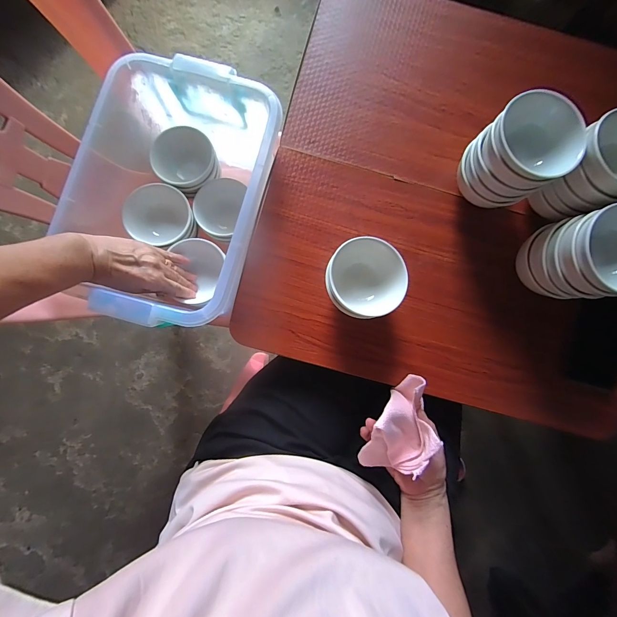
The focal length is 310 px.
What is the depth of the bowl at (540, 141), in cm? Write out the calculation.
Opposite edges: (540, 89), (540, 181)
Physical size ≈ 10.7 cm
Size in the image = 181 - 89 = 92 px
Depth = focal length × physical size / size in the image = 310 × 10.7 / 92 = 36.1 cm
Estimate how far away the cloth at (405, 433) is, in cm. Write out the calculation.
Opposite edges: (420, 376), (372, 467)
Physical size ≈ 13.6 cm
Size in the image = √((420 - 372)² + (467 - 376)²) = 103 px
Depth = focal length × physical size / size in the image = 310 × 13.6 / 103 = 40.9 cm
